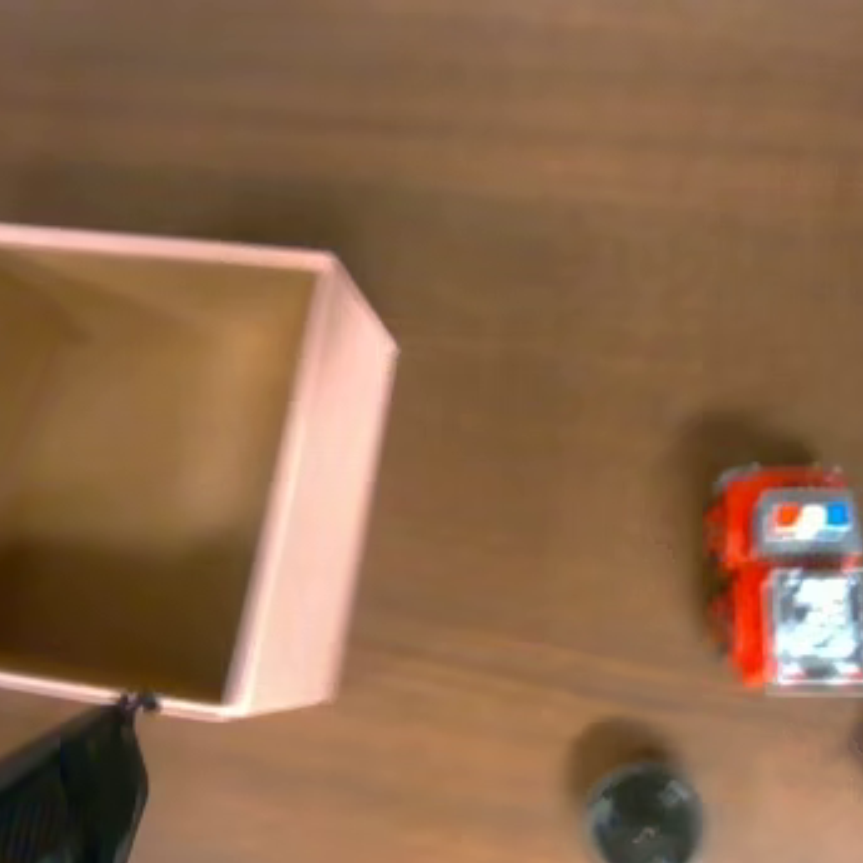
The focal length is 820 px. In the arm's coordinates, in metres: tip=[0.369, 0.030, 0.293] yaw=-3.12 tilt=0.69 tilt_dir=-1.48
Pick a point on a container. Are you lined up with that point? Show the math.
Container: pixel (86, 540)
Spot straight below the gripper: (574, 687)
Error right in the picture ≈ -0.255 m
Error up in the picture ≈ 0.072 m
Picture right, in the arm's axes = (cos(yaw), sin(yaw)) = (cos(-3.12), sin(-3.12)) = (-1.000, -0.022)
Picture up, in the arm's axes = (-sin(yaw), cos(yaw)) = (0.022, -1.000)
Move = error right * picture right + error up * picture up = -0.255 * (-1.000, -0.022) + 0.072 * (0.022, -1.000) = (0.257, -0.066) m
Goal = tip + move = (0.369, 0.030) + (0.257, -0.066) = (0.626, -0.036) m
Distance to move = sqrt(0.257^2 + (-0.066)^2) = 0.265 m
Lined up (within 0.02 m)? 0.265 >= 0.02, so no
